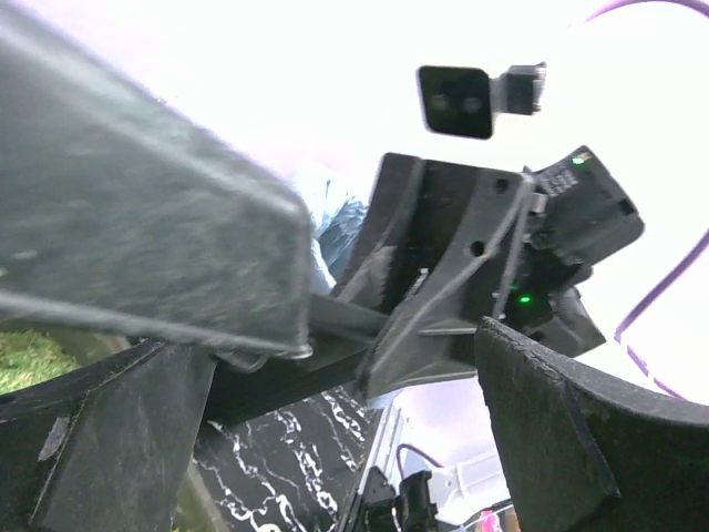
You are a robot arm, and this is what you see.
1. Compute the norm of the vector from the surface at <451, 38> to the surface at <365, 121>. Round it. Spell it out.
nineteen centimetres
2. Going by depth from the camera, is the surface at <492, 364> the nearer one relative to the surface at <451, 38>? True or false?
true
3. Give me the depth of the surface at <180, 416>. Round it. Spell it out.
twelve centimetres
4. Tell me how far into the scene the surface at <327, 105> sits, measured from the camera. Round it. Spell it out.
seventy-seven centimetres
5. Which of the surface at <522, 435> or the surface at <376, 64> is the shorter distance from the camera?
the surface at <522, 435>
